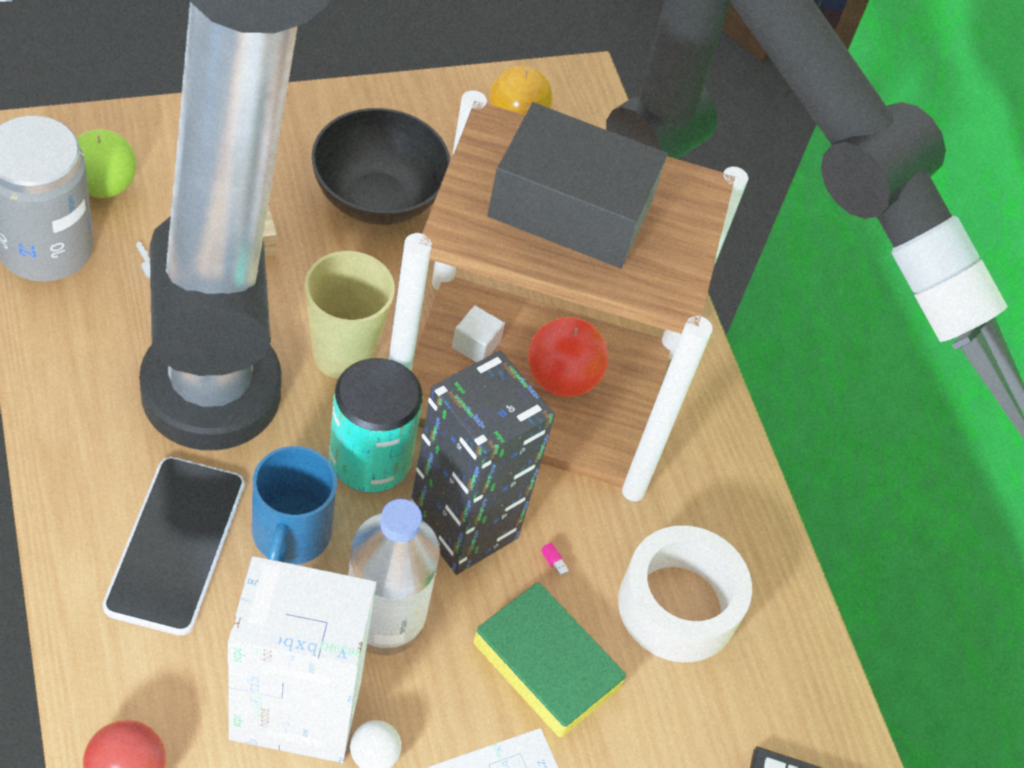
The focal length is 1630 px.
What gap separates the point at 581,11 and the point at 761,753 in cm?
175.2

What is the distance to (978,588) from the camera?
5.953 ft

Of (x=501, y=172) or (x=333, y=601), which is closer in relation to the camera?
(x=333, y=601)

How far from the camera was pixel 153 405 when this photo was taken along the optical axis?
141.8 cm

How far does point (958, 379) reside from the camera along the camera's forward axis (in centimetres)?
179.1

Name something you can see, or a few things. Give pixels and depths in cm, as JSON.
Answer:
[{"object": "bottle", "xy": [397, 574], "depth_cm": 124.9}, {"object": "plug", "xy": [554, 558], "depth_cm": 141.3}]

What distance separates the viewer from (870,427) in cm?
200.4

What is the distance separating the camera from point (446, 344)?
1.521 meters

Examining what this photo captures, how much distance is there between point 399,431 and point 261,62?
37.9cm

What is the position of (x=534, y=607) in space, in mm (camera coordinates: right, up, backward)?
(19, -187, -1367)

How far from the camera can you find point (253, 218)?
1.232 meters

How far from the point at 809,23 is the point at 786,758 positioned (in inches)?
23.80

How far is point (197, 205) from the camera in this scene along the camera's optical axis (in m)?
1.209

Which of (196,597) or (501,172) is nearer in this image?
(501,172)

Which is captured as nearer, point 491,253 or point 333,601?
point 333,601

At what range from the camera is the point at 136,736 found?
1.224 metres

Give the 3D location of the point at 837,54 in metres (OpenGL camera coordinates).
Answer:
(0.270, 0.273, -1.350)

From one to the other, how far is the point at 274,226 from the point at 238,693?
53.7 centimetres
